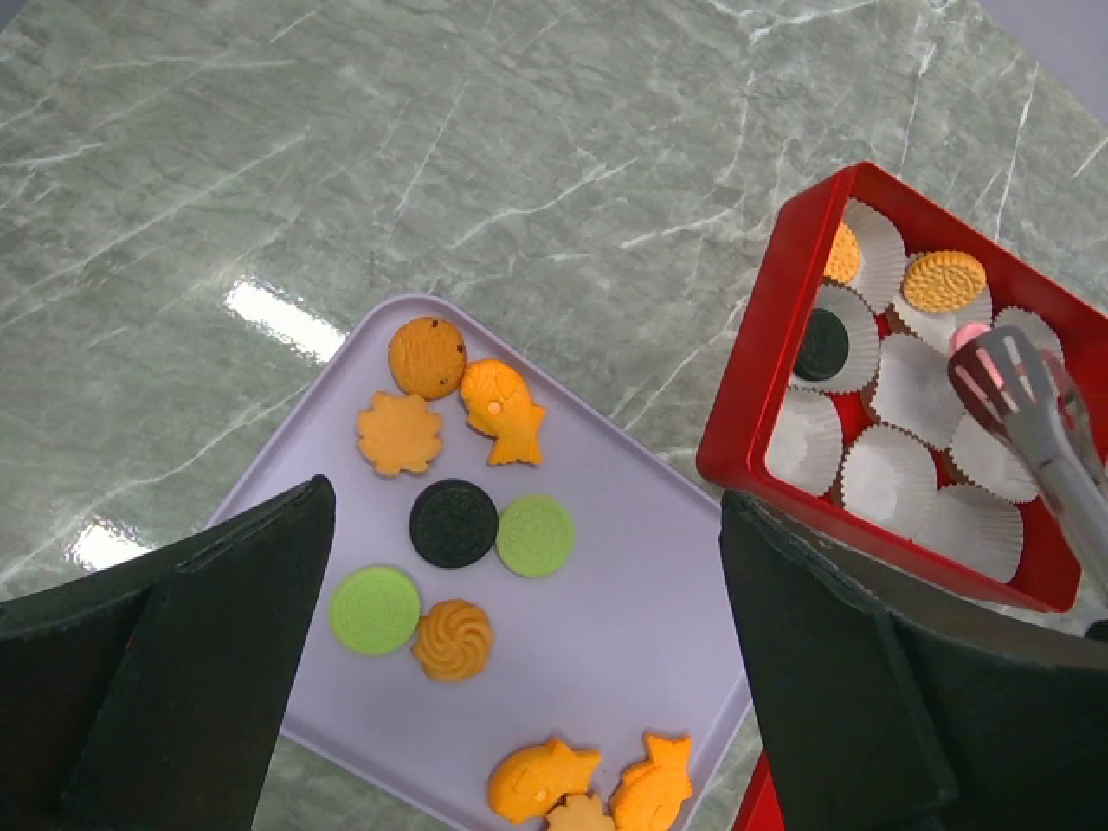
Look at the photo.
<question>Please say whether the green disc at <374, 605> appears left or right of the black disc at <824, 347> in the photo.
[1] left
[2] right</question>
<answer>[1] left</answer>
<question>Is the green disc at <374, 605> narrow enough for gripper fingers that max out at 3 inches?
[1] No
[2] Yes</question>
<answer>[2] Yes</answer>
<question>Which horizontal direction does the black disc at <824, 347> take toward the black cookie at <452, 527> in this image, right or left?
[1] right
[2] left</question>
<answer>[2] left</answer>
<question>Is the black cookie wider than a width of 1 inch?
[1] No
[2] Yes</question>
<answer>[2] Yes</answer>
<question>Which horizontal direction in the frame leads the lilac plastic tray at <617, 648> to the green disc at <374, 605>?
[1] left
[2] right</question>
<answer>[1] left</answer>
